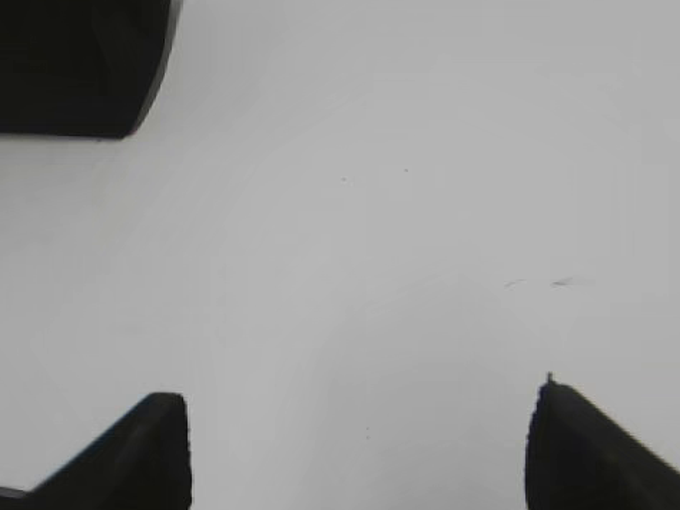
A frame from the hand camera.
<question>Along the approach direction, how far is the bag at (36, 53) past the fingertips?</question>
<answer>approximately 13.2 inches</answer>
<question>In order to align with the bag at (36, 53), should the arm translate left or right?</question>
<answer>left</answer>
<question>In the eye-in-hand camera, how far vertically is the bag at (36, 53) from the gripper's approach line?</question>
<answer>up 1.3 inches</answer>
